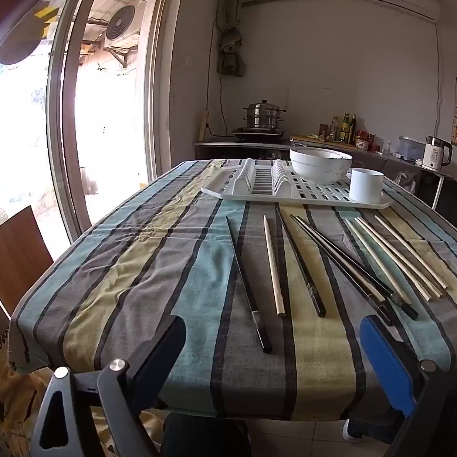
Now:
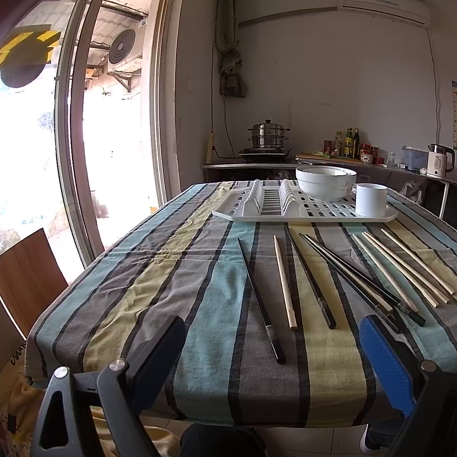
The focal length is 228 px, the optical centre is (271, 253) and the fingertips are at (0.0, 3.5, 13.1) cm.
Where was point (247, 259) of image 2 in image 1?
[234, 239]
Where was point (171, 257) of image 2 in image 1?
[156, 235]
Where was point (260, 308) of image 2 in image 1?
[246, 292]
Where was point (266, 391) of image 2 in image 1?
[251, 382]
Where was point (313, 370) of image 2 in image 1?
[300, 361]
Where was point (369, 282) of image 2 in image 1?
[362, 270]
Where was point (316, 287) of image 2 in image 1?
[306, 272]
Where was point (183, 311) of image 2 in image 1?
[166, 292]
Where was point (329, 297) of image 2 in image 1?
[319, 283]
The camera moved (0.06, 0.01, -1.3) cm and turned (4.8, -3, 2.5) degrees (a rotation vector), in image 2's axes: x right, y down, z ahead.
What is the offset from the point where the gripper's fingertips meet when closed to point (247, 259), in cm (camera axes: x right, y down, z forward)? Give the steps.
Same point in image 1: (234, 239)
Lens distortion: small
Without the rotation = (234, 239) rotated by (-4.8, 3, -2.5) degrees = (246, 260)
Parallax in x = 246 - 247 = -1 px, too small to triangulate
Estimated depth ~ 30.4 cm
Right of the camera = (x - centre x) * depth / focal length = (247 - 271) * 30.4 / 228 = -3.2 cm
Down from the camera = (y - centre y) * depth / focal length = (259 - 253) * 30.4 / 228 = 0.8 cm
Offset = (right, down, depth) - fingertips = (-3.2, 0.8, 30.4) - (0.0, 3.5, 13.1) = (-3.2, -2.7, 17.3) cm
Is that point where the fingertips would close? no
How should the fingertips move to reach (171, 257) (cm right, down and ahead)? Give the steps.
Same point in image 1: (156, 235)
Lens distortion: too large to triangulate
Estimated depth ~ 31.0 cm
Right of the camera ~ -14.5 cm
Down from the camera ~ 0.6 cm
Offset = (right, down, depth) - fingertips = (-14.5, 0.6, 31.0) - (0.0, 3.5, 13.1) = (-14.5, -2.9, 17.9) cm
Is that point where the fingertips would close? no
